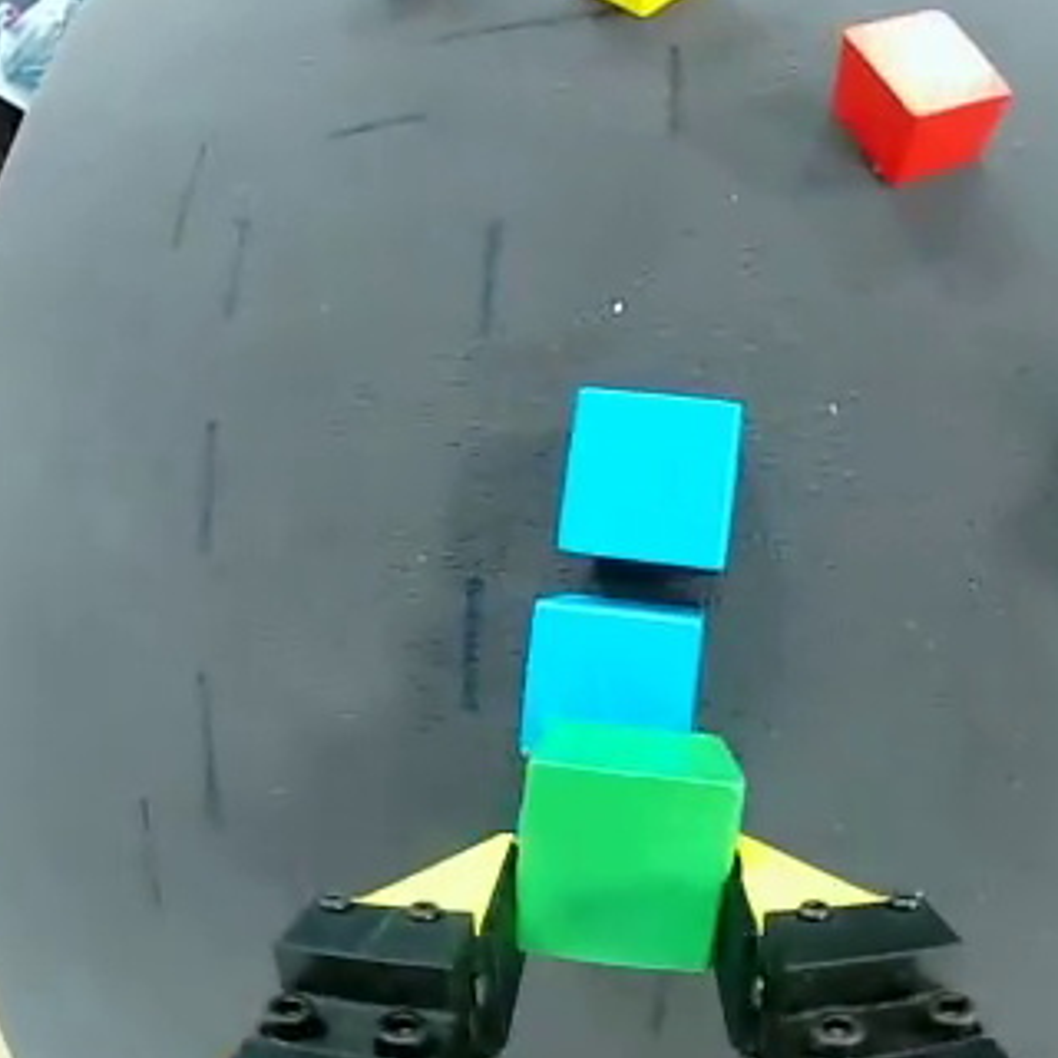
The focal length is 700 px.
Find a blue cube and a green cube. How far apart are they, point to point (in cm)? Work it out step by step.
Blue cube: pixel (656, 457), depth ≈ 12.1 cm
Green cube: pixel (626, 811), depth ≈ 9.0 cm
Difference in the image plane ≈ 5.3 cm
Depth difference = 12.1 − 9.0 = 3.1 cm
Straight-line distance = √(difference in the image plane² + depth difference²) = √(5.3² + 3.1²) = 6.1 cm
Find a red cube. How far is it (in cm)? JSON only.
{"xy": [920, 94], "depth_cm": 11.1}
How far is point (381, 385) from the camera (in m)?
0.161
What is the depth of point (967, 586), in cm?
13.9
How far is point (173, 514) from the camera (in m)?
0.172
